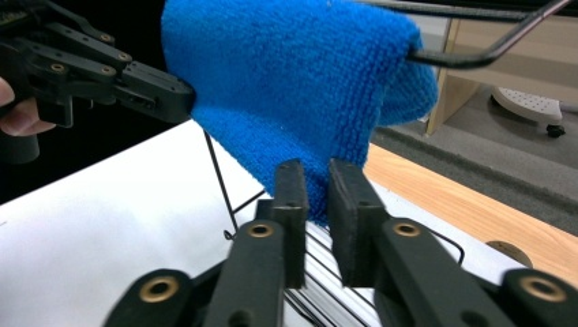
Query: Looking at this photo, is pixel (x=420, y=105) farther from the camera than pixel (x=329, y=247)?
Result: no
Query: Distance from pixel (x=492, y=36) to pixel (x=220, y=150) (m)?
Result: Estimated: 1.178m.
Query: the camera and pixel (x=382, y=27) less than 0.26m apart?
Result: yes
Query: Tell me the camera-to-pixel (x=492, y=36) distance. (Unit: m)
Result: Estimated at 1.123m.
